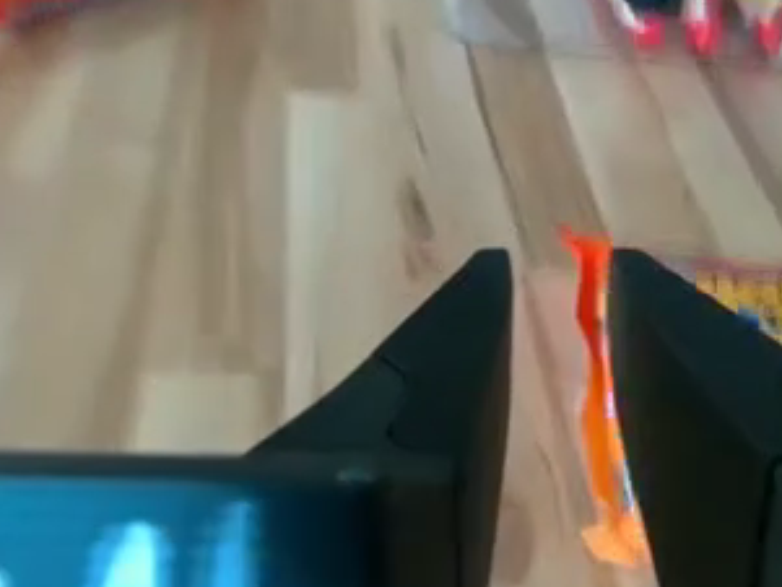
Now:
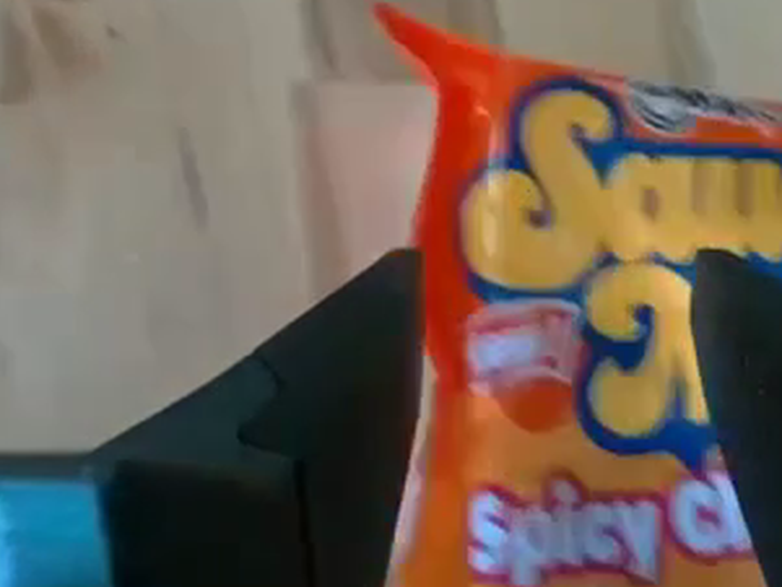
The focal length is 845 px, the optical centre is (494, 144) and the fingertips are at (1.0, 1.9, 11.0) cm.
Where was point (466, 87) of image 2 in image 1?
[592, 254]
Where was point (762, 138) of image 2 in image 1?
[725, 269]
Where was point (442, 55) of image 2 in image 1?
[581, 244]
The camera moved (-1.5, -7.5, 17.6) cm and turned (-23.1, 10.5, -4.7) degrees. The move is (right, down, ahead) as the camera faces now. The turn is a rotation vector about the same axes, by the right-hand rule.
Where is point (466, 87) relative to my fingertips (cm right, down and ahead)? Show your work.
Same point in image 1: (592, 254)
Lens distortion: small
Without the rotation = (592, 254) rotated by (23.1, -10.5, 4.7) degrees = (440, -92)
Parallax in y = -92 - 87 = -179 px
Pixels from centre = -92 - 144 = -236 px
Depth = (focal length * move down - pixels from centre * move ahead) / parallax = (845 * (-7.5) - (-236) * 17.6) / (-179) = (-6337.5 - (-4153.6)) / (-179) = -2183.9 / (-179) = 12.2 cm
Right of the camera = (x - centre x) * depth / focal length = (466 - 494) * 12.2 / 845 = -0.4 cm
Down from the camera = (y - centre y) * depth / focal length = (87 - 144) * 12.2 / 845 = -0.8 cm
From the fingertips = (right, down, depth) - fingertips = (-0.4, -0.8, 12.2) - (1.0, 1.9, 11.0) = (-1.4, -2.7, 1.2) cm
Between the fingers? no
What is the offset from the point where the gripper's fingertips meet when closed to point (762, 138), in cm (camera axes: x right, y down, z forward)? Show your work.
Same point in image 1: (725, 269)
Lens distortion: small
Without the rotation = (725, 269) rotated by (23.1, -10.5, 4.7) degrees = (569, -64)
Parallax in y = -64 - 138 = -202 px
Pixels from centre = -64 - 144 = -208 px
Depth = (focal length * move down - pixels from centre * move ahead) / parallax = (845 * (-7.5) - (-208) * 17.6) / (-202) = (-6337.5 - (-3660.8)) / (-202) = -2676.7 / (-202) = 13.3 cm
Right of the camera = (x - centre x) * depth / focal length = (762 - 494) * 13.3 / 845 = 4.2 cm
Down from the camera = (y - centre y) * depth / focal length = (138 - 144) * 13.3 / 845 = -0.1 cm
From the fingertips = (right, down, depth) - fingertips = (4.2, -0.1, 13.3) - (1.0, 1.9, 11.0) = (3.2, -2.0, 2.3) cm
Between the fingers? no
